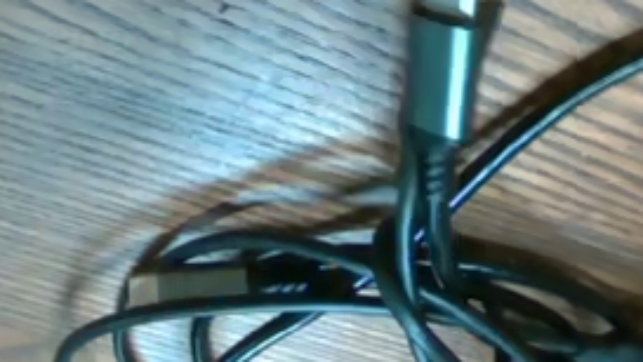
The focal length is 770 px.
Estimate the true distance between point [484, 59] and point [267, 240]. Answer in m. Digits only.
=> 0.064
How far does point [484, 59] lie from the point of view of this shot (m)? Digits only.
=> 0.145
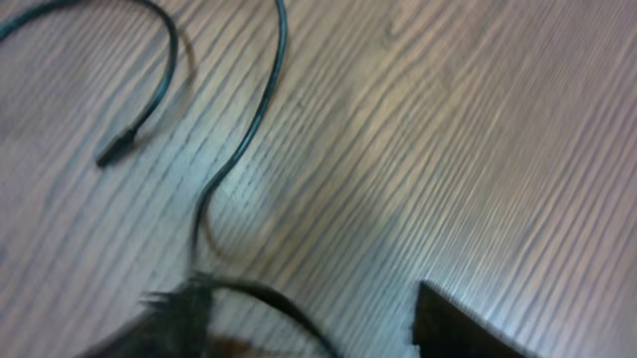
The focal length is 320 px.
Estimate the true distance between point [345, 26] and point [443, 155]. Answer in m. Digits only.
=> 0.112
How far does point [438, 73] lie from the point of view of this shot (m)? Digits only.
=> 0.229
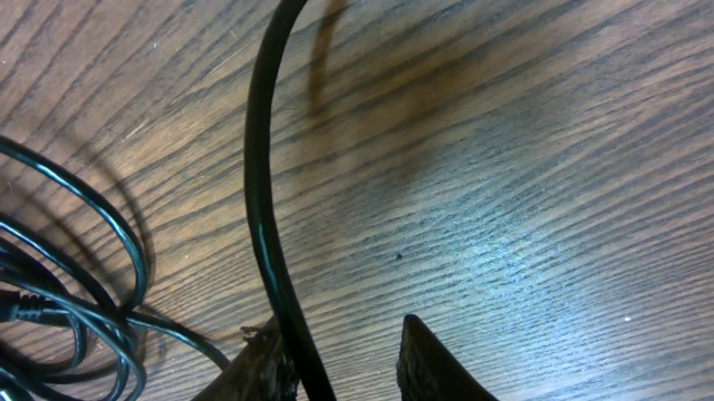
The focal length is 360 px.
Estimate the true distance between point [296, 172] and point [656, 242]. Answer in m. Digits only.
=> 0.118
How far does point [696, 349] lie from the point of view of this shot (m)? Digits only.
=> 0.127
